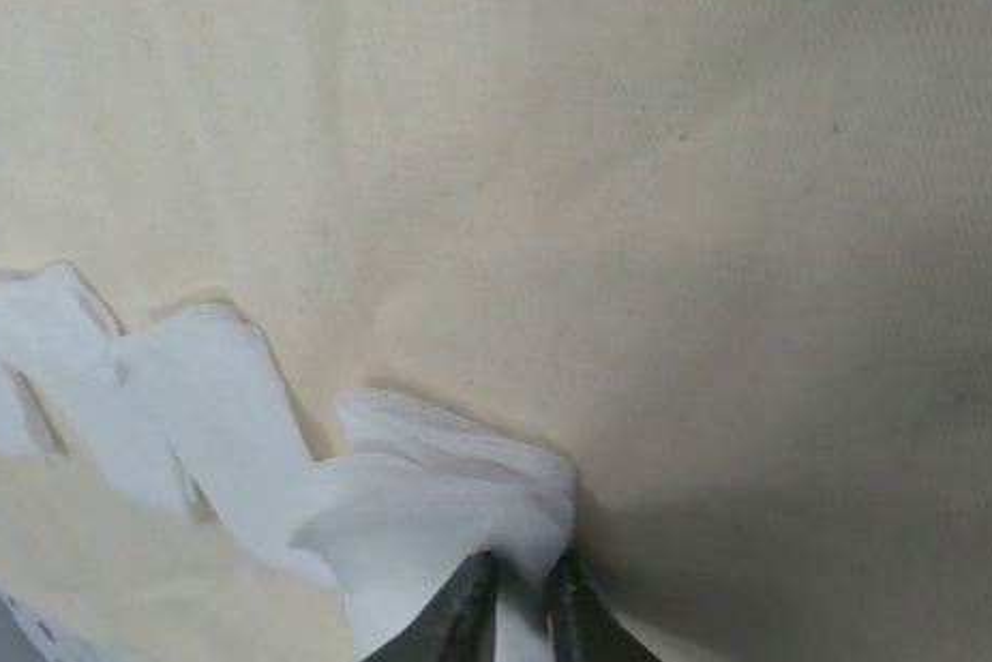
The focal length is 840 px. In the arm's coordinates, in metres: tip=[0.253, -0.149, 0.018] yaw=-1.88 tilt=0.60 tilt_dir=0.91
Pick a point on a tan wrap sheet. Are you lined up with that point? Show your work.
Tan wrap sheet: pixel (823, 219)
Going straight down, the gripper lands at: (527, 566)
Offset right in the picture ≈ 0.039 m
Offset up in the picture ≈ 0.074 m
Picture right, in the arm's axes = (cos(yaw), sin(yaw)) = (cos(-1.88), sin(-1.88)) = (-0.304, -0.953)
Picture up, in the arm's axes = (-sin(yaw), cos(yaw)) = (0.953, -0.304)
Move = offset right * picture right + offset up * picture up = 0.039 * (-0.304, -0.953) + 0.074 * (0.953, -0.304) = (0.059, -0.060) m
Target = tip + move = (0.253, -0.149) + (0.059, -0.060) = (0.312, -0.209) m
Distance to move = sqrt(0.059^2 + (-0.060)^2) = 0.084 m
Lined up (within 0.02 m)? 0.084 >= 0.02, so no
